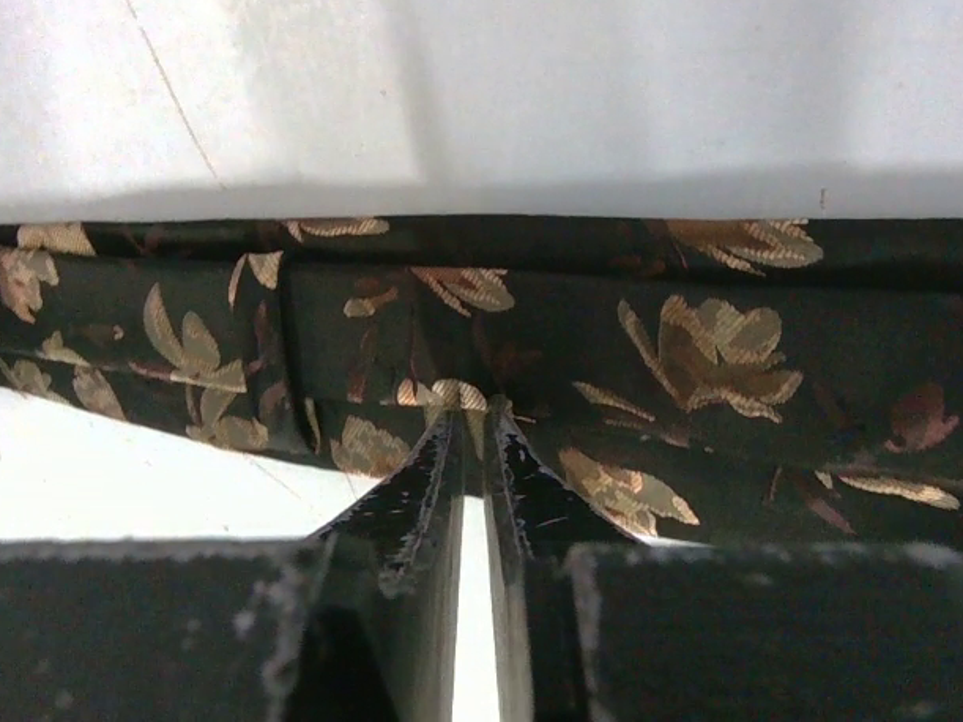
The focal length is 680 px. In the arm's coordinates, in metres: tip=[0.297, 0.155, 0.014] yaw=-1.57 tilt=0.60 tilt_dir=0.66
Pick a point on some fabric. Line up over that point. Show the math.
Fabric: pixel (776, 379)
Spot straight below the gripper: (470, 426)
Offset right in the image ≈ 0.059 m
Offset up in the image ≈ 0.024 m
Image right, in the arm's axes = (cos(yaw), sin(yaw)) = (cos(-1.57), sin(-1.57)) = (0.001, -1.000)
Image up, in the arm's axes = (-sin(yaw), cos(yaw)) = (1.000, 0.001)
Move = offset right · image right + offset up · image up = 0.059 · (0.001, -1.000) + 0.024 · (1.000, 0.001) = (0.024, -0.059) m
Goal = tip + move = (0.297, 0.155) + (0.024, -0.059) = (0.321, 0.096) m
Length of the move = √(0.024² + (-0.059)²) = 0.064 m
Lined up to begin with (within 0.02 m)? 0.064 ≥ 0.02, so no
